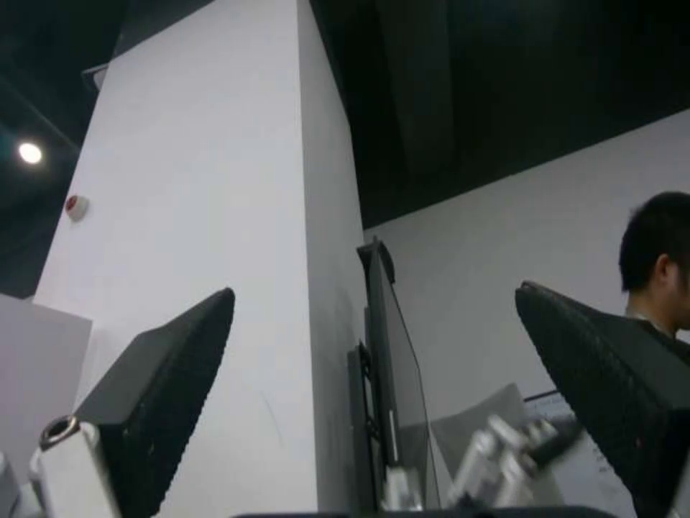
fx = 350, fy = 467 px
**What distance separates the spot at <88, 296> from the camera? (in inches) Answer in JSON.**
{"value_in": 51.6}

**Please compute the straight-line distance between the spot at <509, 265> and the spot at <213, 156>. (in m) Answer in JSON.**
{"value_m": 2.248}

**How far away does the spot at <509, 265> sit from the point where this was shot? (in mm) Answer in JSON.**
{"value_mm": 2669}

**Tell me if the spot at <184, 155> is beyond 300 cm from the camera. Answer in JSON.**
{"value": false}

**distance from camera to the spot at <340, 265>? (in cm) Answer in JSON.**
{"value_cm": 132.0}

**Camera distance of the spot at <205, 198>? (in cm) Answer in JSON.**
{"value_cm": 122.3}

